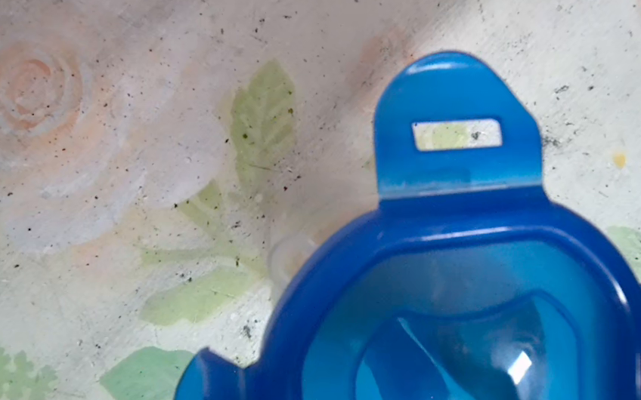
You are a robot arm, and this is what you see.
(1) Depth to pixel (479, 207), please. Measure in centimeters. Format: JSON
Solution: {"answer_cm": 9.6}
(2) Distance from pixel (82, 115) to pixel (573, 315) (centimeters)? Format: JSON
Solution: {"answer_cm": 20.1}
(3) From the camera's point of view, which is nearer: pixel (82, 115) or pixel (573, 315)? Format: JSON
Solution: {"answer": "pixel (573, 315)"}
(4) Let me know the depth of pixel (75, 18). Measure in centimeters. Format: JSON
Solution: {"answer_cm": 21.8}
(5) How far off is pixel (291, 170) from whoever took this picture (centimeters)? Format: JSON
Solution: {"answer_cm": 23.5}
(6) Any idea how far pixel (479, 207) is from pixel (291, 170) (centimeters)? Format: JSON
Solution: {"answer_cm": 14.6}
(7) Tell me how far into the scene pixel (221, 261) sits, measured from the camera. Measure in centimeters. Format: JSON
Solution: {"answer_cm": 23.7}
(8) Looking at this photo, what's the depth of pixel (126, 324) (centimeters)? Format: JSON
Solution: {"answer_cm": 23.6}
